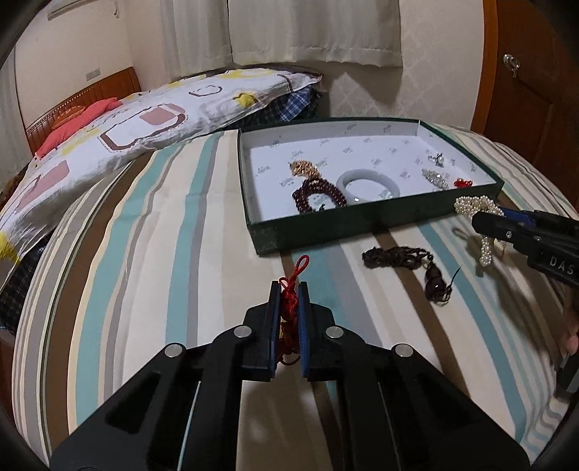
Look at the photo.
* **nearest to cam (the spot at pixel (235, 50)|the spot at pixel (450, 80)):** the spot at pixel (450, 80)
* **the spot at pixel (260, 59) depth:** 84 cm
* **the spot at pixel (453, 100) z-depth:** 59 cm
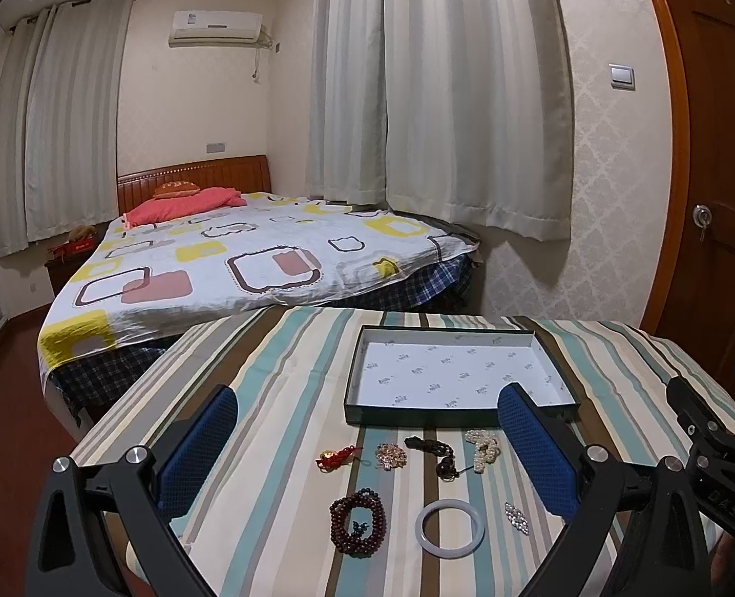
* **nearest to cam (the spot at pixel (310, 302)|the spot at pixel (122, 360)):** the spot at pixel (122, 360)
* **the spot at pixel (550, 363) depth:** 45 cm
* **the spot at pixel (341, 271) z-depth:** 92 cm
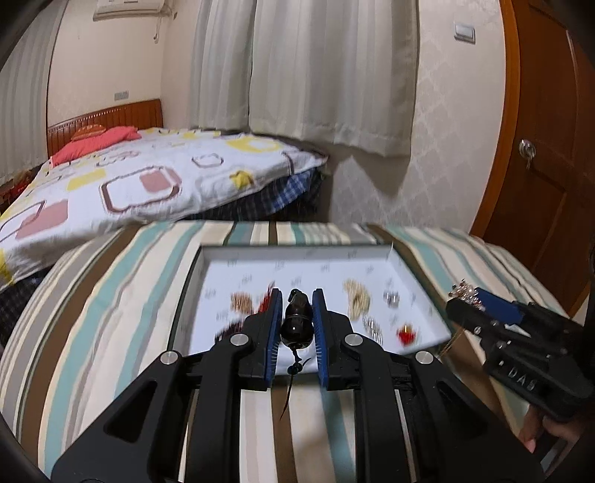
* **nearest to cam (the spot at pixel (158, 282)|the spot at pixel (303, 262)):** the spot at pixel (158, 282)
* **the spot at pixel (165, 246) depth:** 37 cm
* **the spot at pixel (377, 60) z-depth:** 59 cm
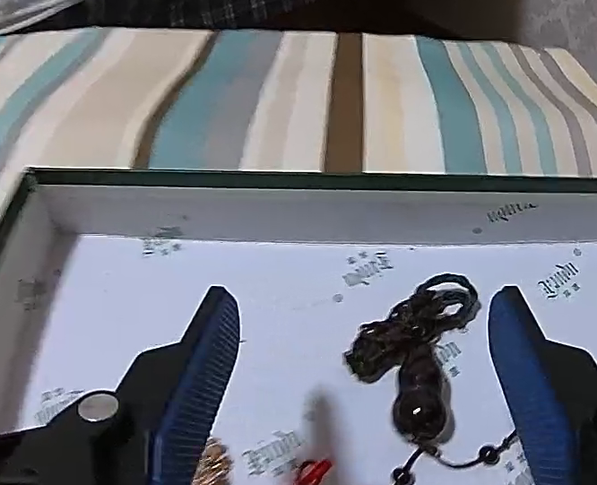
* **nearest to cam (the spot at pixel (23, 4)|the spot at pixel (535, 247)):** the spot at pixel (535, 247)
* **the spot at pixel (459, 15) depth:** 95 cm
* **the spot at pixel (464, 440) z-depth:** 16 cm
